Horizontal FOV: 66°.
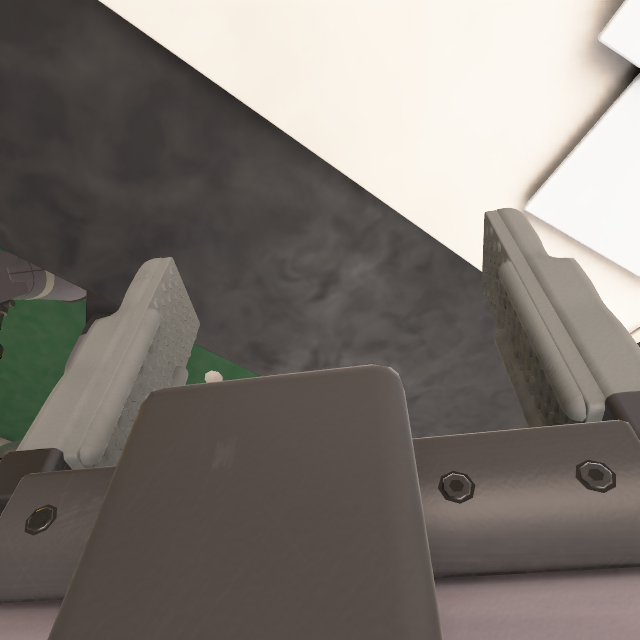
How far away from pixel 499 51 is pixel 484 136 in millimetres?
46

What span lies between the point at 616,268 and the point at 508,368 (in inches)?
11.42

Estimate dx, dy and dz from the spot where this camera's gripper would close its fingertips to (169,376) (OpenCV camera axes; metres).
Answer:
(-0.046, 0.032, -0.015)

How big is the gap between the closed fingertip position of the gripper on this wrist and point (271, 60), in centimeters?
18.0

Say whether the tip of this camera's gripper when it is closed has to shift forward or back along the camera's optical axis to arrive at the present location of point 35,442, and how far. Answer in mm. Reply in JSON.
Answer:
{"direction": "back", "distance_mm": 58}

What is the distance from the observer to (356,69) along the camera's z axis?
279 millimetres

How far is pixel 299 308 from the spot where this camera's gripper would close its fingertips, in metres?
0.249

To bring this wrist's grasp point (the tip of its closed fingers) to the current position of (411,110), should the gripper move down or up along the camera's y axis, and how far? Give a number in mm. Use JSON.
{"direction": "up", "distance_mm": 109}

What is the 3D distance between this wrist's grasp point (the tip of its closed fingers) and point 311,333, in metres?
0.267

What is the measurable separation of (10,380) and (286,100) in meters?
1.589

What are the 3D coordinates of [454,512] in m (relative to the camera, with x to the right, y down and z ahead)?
(0.017, 0.025, 0.064)

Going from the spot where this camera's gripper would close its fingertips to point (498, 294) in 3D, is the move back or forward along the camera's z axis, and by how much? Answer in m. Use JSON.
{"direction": "back", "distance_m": 0.019}

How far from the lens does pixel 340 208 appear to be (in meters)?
0.350

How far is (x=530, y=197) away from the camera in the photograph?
325mm

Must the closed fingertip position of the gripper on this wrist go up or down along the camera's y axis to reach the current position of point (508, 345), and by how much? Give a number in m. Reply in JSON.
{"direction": "down", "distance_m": 0.022}

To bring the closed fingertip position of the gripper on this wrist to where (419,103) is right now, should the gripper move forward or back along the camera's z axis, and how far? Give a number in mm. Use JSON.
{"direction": "forward", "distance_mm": 133}

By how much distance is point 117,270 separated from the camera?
0.386 meters

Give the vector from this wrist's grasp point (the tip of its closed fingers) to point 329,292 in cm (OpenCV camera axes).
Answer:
(0.5, -0.7, 23.8)

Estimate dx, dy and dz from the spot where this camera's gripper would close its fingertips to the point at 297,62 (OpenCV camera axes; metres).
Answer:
(-0.016, -0.130, 0.120)

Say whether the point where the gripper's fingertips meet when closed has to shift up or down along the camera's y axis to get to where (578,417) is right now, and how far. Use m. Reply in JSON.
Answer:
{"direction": "down", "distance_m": 0.033}
